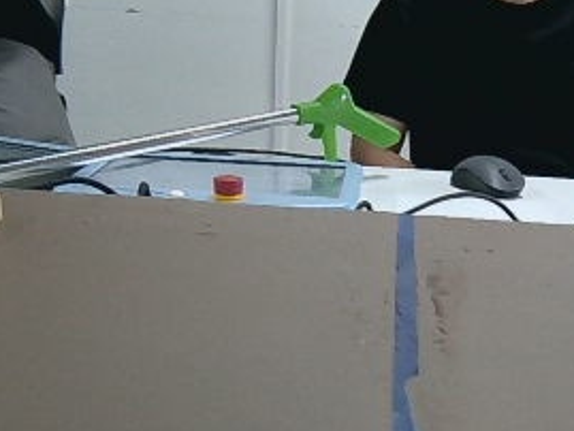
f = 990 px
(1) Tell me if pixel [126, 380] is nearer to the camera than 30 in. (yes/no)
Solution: Yes
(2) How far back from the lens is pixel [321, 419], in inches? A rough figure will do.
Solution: Roughly 14 in from the viewpoint.
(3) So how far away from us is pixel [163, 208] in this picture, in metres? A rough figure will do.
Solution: 0.64 m or so.
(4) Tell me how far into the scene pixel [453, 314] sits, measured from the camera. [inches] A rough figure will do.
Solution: The camera is 18 in from pixel [453, 314].
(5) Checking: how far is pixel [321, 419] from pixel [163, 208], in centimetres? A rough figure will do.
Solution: 31 cm
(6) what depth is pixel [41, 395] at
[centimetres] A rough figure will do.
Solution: Around 36 cm.
